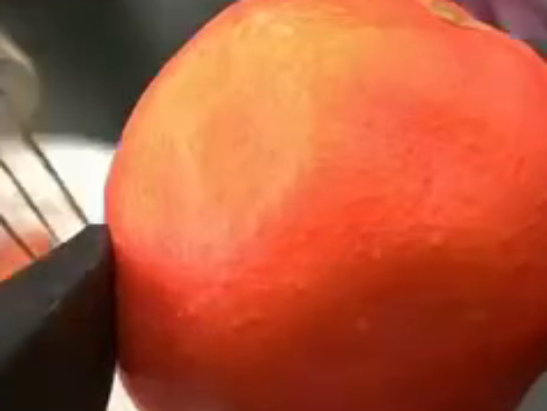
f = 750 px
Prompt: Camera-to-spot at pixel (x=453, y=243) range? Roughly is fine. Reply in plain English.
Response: The camera is 8 centimetres from the spot at pixel (x=453, y=243).

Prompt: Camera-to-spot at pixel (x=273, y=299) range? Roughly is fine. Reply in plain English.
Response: The camera is 8 centimetres from the spot at pixel (x=273, y=299).

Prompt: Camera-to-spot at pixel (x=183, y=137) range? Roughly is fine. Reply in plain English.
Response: The camera is 9 centimetres from the spot at pixel (x=183, y=137).

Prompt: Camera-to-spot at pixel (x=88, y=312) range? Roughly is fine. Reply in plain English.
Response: The camera is 9 centimetres from the spot at pixel (x=88, y=312).

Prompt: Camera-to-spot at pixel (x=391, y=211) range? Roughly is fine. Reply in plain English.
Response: The camera is 8 centimetres from the spot at pixel (x=391, y=211).

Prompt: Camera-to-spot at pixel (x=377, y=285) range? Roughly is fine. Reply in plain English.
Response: The camera is 8 centimetres from the spot at pixel (x=377, y=285).

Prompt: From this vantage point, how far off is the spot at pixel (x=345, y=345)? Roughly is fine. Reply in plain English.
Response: Estimated at 8 centimetres.

